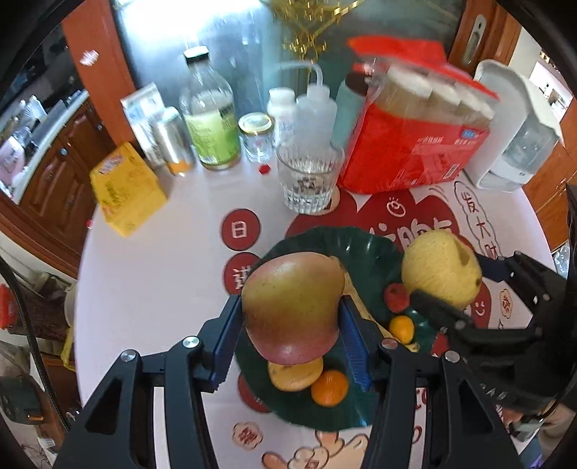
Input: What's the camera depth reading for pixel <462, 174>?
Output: Around 36.6 cm.
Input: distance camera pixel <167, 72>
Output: Around 24.1 cm.
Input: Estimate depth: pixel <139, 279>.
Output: Around 25.7 cm.
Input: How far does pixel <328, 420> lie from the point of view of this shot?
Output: Around 17.6 cm.
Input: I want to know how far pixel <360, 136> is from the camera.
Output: Around 23.1 cm.
